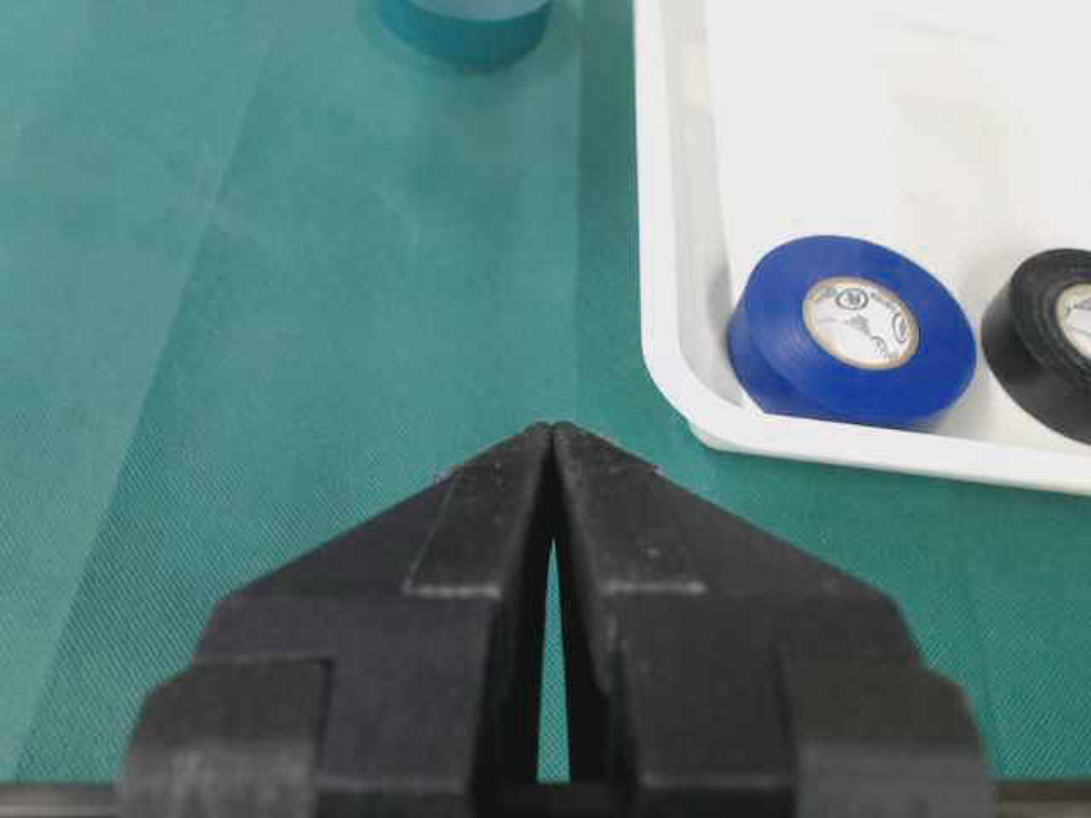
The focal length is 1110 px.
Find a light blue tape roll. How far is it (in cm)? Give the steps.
Location: (462, 26)
Edges: (396, 34), (542, 34)
Size in the image = 542 - 396 = 146 px
Real size ≈ 5.8 cm
Depth = focal length × real size / size in the image = 1110 × 5.8 / 146 = 44.1 cm
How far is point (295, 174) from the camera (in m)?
0.38
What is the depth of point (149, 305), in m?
0.33
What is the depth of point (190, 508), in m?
0.30
